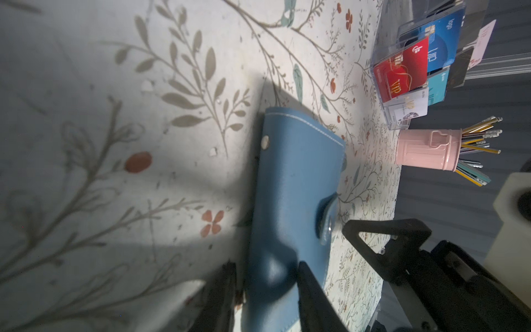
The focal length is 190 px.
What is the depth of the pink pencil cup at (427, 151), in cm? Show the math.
Physical size: about 8.7 cm
Opposite edges: (426, 167), (430, 129)
Size in pixels = sqrt((430 - 426)^2 + (167 - 129)^2) = 38 px
Distance = focal length * physical size / size in pixels = 190 * 8.7 / 38 = 43.5 cm
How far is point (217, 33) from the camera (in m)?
0.074
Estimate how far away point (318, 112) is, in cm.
14.5
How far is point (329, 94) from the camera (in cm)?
15.7
